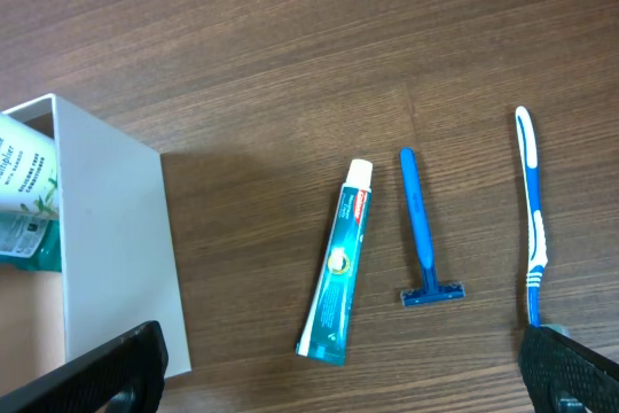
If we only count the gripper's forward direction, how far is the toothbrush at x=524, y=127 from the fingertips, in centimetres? 19.5 cm.
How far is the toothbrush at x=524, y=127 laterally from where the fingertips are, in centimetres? Right: 12.3 cm.
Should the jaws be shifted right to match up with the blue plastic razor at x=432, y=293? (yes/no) Yes.
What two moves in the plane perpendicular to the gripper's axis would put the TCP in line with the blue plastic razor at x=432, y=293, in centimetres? Right: 5.3 cm, then down: 8.5 cm.
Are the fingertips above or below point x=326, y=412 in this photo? Above.
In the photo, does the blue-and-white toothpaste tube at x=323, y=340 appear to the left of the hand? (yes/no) Yes.
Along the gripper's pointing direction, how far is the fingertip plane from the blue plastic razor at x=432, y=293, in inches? 5.1 in.
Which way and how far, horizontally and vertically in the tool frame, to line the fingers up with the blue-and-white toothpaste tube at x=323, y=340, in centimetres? Left: 2.0 cm, then down: 11.9 cm.
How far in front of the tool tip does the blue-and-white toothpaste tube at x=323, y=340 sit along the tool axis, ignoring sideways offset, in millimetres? 122 mm.
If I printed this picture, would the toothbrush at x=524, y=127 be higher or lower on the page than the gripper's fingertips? Higher.
